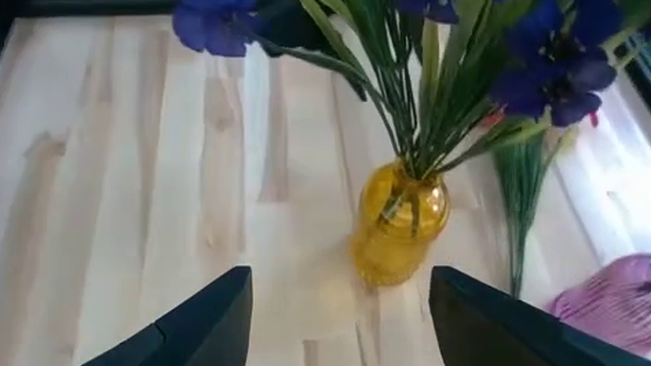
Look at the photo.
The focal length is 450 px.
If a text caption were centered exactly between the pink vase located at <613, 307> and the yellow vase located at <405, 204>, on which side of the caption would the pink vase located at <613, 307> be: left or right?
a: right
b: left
a
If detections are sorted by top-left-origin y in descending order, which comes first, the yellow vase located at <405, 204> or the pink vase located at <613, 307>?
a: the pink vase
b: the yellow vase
a
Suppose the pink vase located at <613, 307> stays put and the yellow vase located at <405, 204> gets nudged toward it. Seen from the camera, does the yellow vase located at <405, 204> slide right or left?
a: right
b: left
a
